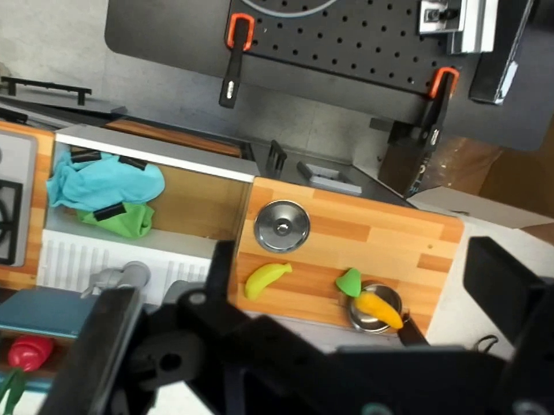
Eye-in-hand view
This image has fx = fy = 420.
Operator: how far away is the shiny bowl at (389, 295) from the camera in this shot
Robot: Approximately 0.789m.
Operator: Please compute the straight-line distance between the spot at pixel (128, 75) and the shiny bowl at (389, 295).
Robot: Approximately 0.915m.
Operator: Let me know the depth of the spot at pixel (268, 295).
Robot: Approximately 0.787m.
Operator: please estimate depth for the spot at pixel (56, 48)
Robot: Approximately 1.150m.
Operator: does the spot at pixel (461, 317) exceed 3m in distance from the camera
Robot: No.
